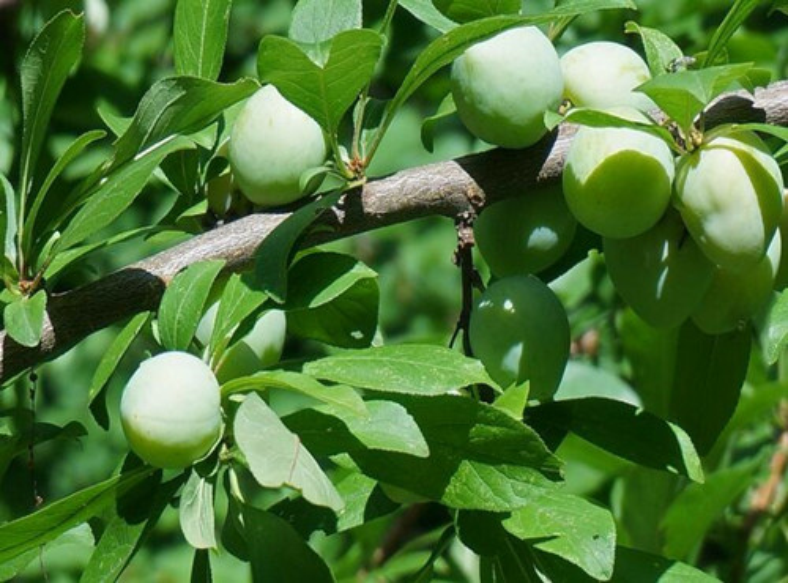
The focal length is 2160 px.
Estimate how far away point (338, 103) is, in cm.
63.5
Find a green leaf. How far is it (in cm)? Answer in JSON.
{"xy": [462, 456], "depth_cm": 62.0}
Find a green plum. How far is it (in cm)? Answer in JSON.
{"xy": [618, 178], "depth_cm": 61.6}
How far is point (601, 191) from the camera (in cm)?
61.8
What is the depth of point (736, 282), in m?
0.653
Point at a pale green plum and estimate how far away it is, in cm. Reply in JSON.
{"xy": [520, 334], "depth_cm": 63.5}
